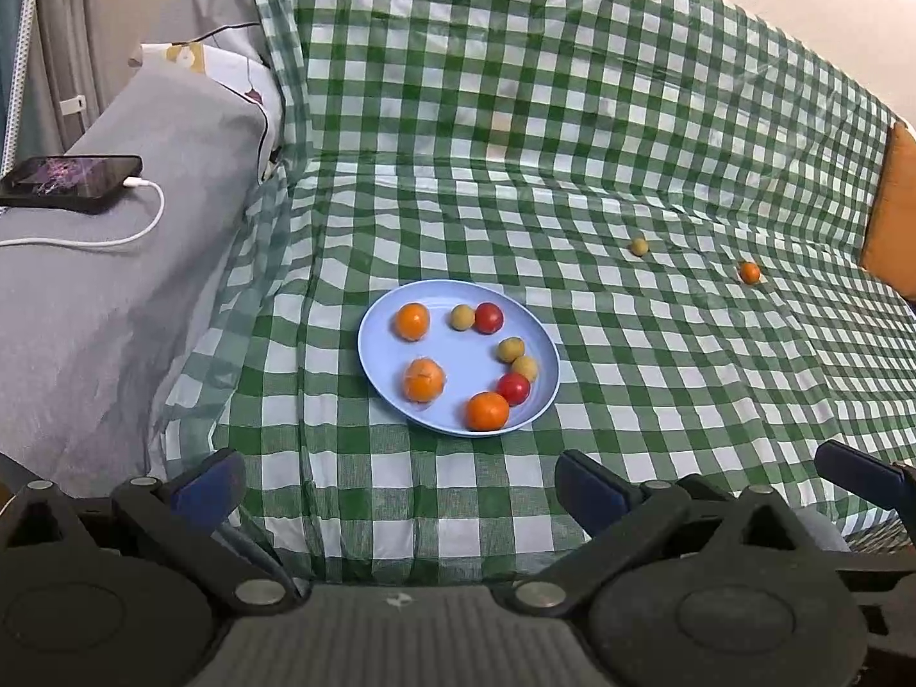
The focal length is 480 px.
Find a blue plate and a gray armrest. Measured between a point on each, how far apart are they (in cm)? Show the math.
Blue plate: at (382, 369), depth ≈ 43.8 cm
Gray armrest: at (71, 321), depth ≈ 26.4 cm
Gap across the image ≈ 20.7 cm
Depth gap = 43.8 - 26.4 = 17.4 cm
Straight-line distance = sqrt(gap across the image^2 + depth gap^2) = sqrt(20.7^2 + 17.4^2) = 27.0 cm
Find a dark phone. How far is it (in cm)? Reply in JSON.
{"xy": [68, 180], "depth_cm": 31.7}
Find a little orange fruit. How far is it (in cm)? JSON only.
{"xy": [749, 273], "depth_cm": 63.0}
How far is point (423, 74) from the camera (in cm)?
65.8
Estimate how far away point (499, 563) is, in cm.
33.1
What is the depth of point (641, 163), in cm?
74.2
